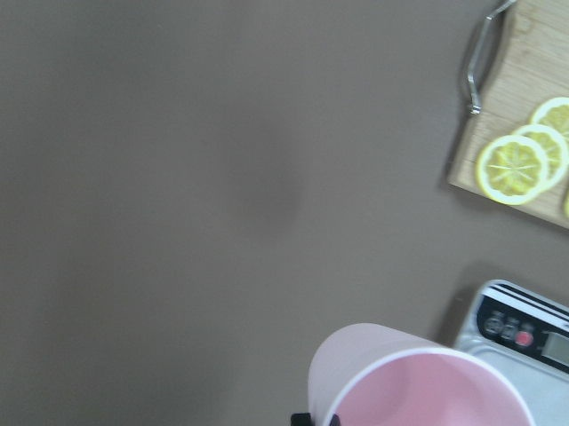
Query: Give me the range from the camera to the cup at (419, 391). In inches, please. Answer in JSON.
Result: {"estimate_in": 8.5}
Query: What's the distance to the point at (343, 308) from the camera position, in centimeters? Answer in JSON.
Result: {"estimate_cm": 34.5}
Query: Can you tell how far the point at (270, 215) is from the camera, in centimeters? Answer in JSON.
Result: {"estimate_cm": 33.6}
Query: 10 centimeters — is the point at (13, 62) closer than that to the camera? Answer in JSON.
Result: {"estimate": false}
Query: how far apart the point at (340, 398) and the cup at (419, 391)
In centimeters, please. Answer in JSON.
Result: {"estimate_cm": 7.8}
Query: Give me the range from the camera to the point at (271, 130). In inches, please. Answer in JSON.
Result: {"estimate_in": 13.1}
